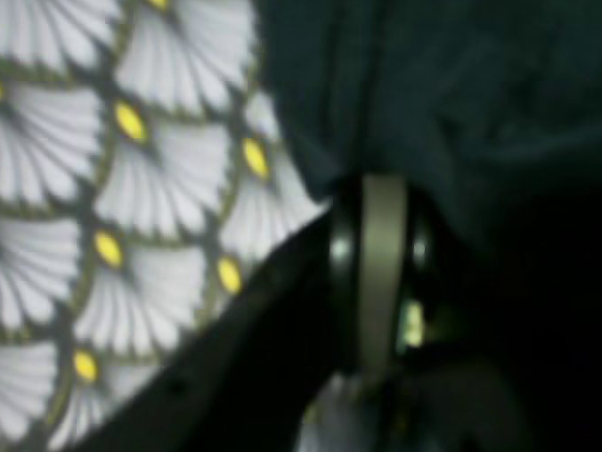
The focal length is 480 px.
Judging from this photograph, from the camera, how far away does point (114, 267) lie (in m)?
0.103

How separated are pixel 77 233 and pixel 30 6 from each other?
0.135 feet

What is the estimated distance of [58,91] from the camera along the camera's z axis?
9.6cm

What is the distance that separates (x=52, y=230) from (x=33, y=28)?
37 mm

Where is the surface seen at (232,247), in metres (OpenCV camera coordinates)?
(-0.013, 0.004, 0.103)

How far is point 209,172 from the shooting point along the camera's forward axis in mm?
100

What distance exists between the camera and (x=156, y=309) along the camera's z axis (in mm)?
104

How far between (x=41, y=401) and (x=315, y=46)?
9.0 cm

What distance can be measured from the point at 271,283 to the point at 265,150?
0.029 metres

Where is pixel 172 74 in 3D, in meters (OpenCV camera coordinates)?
(-0.024, -0.029, 0.097)

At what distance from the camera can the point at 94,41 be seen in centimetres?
9.5

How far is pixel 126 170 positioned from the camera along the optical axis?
99mm

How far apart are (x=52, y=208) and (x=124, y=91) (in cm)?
2.6

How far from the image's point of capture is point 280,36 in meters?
0.092

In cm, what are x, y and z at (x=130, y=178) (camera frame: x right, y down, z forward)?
(-3.2, -0.9, 10.0)

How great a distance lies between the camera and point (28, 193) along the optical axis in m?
0.099

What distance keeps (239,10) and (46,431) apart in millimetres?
94

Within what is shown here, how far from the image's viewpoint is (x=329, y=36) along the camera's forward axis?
9.0 centimetres
